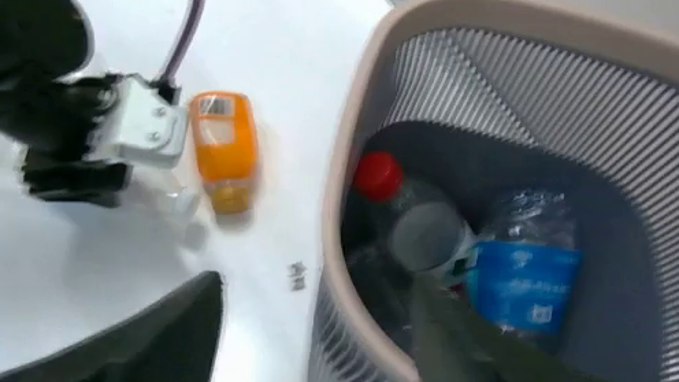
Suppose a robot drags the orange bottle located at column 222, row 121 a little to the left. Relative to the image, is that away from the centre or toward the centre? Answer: Away from the centre
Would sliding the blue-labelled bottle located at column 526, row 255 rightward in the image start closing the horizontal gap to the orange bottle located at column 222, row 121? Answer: No
